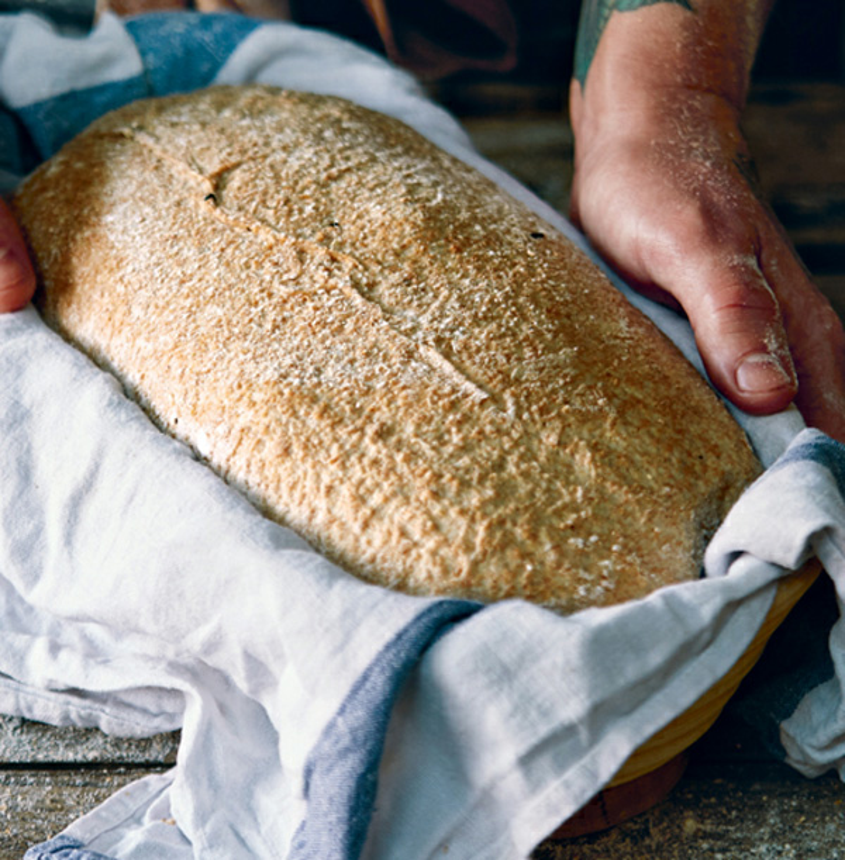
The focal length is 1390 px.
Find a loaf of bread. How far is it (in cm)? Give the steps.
Position in the image: (380, 351)
Opposite edges: (54, 159), (707, 536)
Size in pixels = √((707 − 54)² + (536 − 159)²) = 754 px
Actual size ≈ 26.0 cm
Distance = focal length × actual size / size in pixels = 1390 × 26.0 / 754 = 47.9 cm
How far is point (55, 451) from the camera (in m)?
0.49
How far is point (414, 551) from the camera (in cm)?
42.8
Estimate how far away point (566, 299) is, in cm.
49.6
